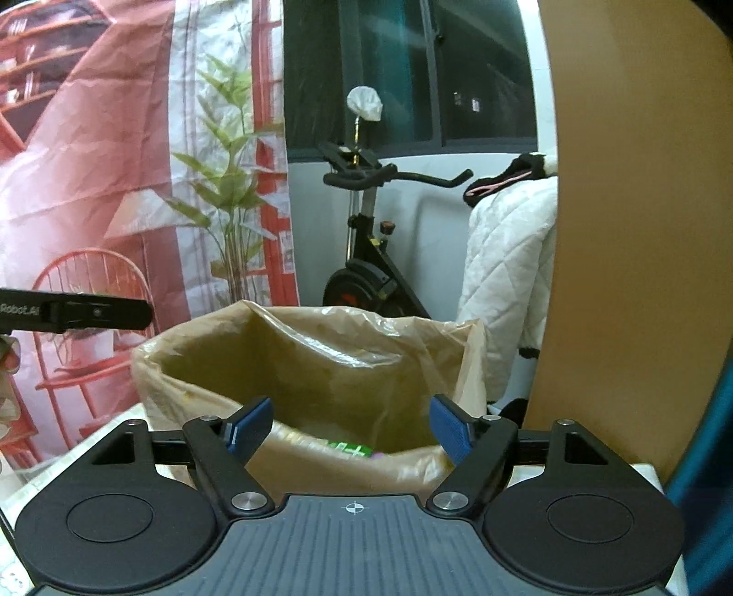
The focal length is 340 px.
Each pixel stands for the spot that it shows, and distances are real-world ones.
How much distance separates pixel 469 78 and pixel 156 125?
1.309 m

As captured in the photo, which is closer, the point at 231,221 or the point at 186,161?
the point at 186,161

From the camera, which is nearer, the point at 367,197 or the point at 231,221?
the point at 231,221

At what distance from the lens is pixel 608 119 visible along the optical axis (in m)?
0.321

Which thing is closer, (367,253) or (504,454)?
(504,454)

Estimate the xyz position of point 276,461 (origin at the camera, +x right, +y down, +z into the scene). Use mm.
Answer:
(-52, 91, 204)

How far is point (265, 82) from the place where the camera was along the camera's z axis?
97.1 centimetres

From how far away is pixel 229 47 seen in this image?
0.845 meters

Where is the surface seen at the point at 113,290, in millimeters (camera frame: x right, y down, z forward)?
(-736, -89, 844)

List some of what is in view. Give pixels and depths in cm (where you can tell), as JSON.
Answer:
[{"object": "green snack packet", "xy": [351, 450]}, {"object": "exercise bike", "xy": [367, 257], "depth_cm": 136.1}]

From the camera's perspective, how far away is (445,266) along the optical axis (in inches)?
57.61

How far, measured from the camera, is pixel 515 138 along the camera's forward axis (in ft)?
3.655

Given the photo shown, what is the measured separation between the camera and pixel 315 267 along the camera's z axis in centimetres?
176.6

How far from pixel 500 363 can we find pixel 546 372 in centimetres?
22.7

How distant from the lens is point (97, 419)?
866mm

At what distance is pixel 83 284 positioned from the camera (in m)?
0.774

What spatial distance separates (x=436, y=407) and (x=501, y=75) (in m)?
1.559

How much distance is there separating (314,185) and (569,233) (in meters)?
1.433
